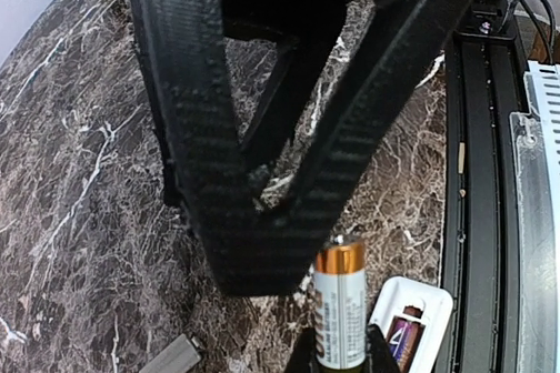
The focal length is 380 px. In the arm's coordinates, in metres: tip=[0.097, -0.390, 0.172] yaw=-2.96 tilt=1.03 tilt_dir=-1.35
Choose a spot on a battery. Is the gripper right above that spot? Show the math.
Battery: pixel (339, 306)
Where the gripper would land: (342, 340)
Gap right in the image ≈ 0.002 m
Gap up in the image ≈ 0.004 m
Image right, in the arm's axes = (cos(yaw), sin(yaw)) = (cos(-2.96), sin(-2.96)) = (-0.984, -0.181)
Image up, in the arm's axes = (-sin(yaw), cos(yaw)) = (0.181, -0.984)
Move = gap right · image right + gap up · image up = 0.002 · (-0.984, -0.181) + 0.004 · (0.181, -0.984) = (-0.001, -0.004) m
Goal = tip + move = (0.097, -0.390) + (-0.001, -0.004) = (0.096, -0.394) m
Distance to move = √((-0.001)² + (-0.004)²) = 0.004 m
Lined up (within 0.02 m)? 0.004 < 0.02, so yes
